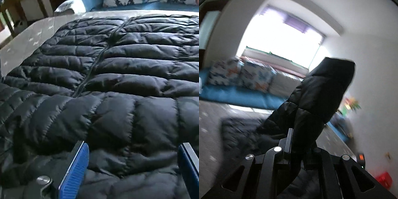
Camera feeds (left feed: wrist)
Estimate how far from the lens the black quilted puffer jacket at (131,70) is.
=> 0.256 m
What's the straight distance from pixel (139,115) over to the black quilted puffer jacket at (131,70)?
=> 0.108 m
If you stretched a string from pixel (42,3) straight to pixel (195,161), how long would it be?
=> 2.771 m
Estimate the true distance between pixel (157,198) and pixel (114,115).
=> 0.087 m
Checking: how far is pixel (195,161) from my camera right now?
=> 0.081 m
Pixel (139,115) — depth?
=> 0.164 m
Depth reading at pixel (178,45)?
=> 0.268 m
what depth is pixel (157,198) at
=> 0.110 m
